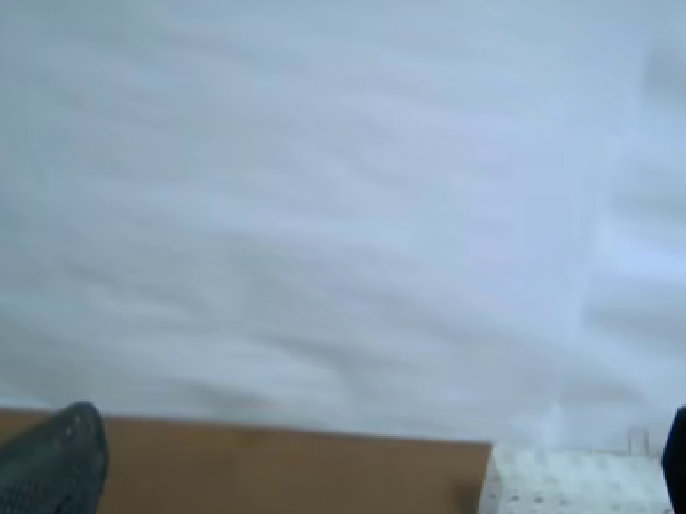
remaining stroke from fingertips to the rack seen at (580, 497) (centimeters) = 26.1
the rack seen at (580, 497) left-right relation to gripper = right
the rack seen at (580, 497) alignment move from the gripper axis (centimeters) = 14.7 right / 33.0 down
